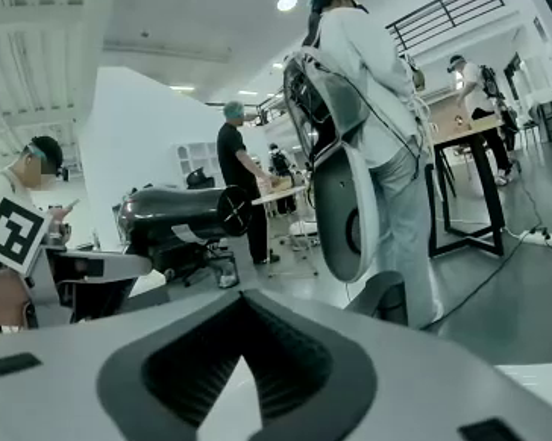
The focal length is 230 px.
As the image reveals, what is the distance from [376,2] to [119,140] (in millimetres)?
7105

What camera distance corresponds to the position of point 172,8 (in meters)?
3.766

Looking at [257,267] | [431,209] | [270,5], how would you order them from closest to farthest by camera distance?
[431,209] < [257,267] < [270,5]

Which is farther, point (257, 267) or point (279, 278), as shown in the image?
point (257, 267)

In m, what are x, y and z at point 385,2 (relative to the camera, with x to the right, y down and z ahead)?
(3.155, -5.486, 4.029)

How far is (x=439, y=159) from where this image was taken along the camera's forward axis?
150.6cm

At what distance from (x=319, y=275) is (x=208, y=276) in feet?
3.781

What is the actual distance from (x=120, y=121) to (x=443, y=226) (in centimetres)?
426.5

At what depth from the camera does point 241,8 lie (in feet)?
14.921

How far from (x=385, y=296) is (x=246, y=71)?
31.331 feet

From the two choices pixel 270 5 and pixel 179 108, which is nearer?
pixel 179 108

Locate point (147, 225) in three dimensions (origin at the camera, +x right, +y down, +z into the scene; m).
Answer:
(-0.146, 0.010, 0.238)

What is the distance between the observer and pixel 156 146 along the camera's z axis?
10.754 feet

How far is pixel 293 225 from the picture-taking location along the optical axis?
260.9 centimetres

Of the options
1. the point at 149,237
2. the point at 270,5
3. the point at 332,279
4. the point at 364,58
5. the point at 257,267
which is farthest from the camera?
the point at 270,5

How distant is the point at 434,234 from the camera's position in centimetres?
138.1

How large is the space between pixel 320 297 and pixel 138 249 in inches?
53.77

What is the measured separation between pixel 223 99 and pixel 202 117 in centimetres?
495.8

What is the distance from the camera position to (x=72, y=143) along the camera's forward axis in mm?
3186

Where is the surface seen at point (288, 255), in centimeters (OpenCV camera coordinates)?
(13.4, 35.8, 236.2)

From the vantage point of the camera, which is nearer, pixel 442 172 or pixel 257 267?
pixel 442 172

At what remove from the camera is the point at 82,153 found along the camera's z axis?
2.231m

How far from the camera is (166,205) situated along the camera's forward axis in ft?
0.759
